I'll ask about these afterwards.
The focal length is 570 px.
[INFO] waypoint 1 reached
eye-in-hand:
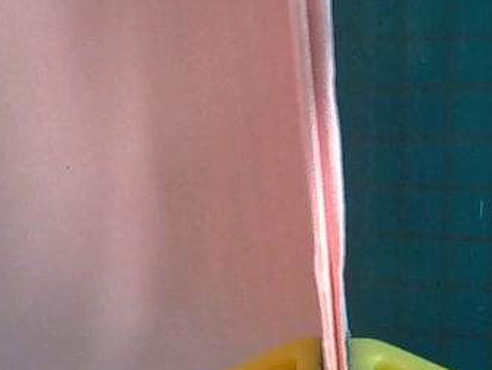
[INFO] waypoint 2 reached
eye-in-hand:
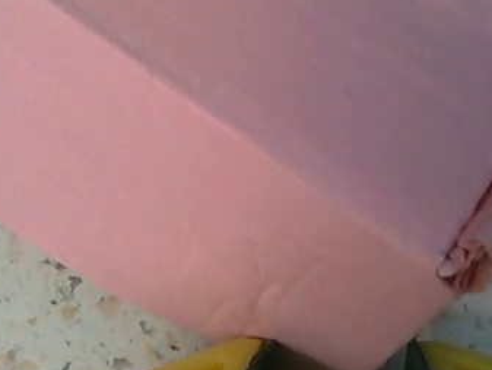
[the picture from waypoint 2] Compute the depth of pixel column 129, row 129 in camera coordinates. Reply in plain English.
7.7 cm, roughly.
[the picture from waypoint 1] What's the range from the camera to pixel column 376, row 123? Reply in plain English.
43.1 cm.
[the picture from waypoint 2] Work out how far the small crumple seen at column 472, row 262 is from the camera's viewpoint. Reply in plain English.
6.2 cm or so.
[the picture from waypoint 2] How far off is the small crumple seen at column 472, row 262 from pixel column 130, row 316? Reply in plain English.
Looks like 6.3 cm.
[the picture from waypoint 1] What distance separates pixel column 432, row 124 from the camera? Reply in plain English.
The depth is 41.4 cm.
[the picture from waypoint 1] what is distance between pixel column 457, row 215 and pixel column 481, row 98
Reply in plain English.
About 8.9 cm apart.
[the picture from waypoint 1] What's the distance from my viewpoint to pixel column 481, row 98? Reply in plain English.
39.9 cm or so.
